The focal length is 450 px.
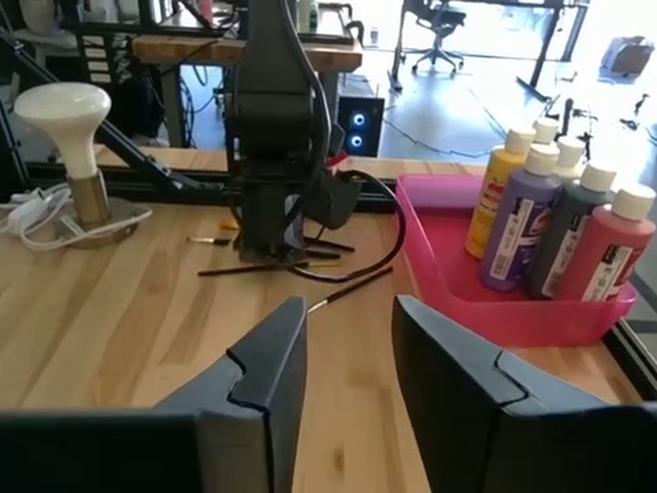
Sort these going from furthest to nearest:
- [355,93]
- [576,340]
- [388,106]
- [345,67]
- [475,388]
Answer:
1. [388,106]
2. [355,93]
3. [345,67]
4. [576,340]
5. [475,388]

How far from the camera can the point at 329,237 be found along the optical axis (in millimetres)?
579

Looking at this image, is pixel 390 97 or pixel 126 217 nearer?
pixel 126 217

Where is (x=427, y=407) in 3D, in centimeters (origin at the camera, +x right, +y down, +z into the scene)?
(1.9, 3.0, 8.4)

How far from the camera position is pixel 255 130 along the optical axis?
345 mm

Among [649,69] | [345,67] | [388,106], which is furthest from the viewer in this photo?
[649,69]

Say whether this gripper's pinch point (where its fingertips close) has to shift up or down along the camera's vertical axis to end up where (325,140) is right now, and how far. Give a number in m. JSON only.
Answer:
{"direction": "up", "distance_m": 0.105}

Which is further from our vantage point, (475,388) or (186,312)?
(186,312)

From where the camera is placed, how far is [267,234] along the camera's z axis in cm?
37.6

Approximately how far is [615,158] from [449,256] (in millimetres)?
3125

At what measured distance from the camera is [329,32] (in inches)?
64.68

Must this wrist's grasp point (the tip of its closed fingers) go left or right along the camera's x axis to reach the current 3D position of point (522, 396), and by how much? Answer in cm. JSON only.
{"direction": "right", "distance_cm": 1.9}

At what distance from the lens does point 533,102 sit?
150.04 inches

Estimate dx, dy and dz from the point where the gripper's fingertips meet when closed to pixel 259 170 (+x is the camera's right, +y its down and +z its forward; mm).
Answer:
(-67, -82, 269)

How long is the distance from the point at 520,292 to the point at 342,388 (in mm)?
246

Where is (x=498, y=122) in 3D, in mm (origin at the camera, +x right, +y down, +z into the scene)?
(1278, -932, 3360)

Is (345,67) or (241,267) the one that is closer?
(241,267)

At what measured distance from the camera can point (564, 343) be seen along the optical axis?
444 millimetres

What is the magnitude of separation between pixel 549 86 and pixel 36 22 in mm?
3926

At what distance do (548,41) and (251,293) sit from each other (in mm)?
4290

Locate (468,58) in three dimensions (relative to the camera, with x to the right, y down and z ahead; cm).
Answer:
(133.4, -179.3, 424.0)

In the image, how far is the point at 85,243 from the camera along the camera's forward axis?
1.716 feet

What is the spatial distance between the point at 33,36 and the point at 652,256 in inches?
106.55

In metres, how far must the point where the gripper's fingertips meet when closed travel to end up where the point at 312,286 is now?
0.390

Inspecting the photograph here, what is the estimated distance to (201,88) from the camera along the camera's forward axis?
296.5 centimetres

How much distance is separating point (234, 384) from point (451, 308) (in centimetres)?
36.5

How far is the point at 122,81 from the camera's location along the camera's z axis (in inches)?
64.28
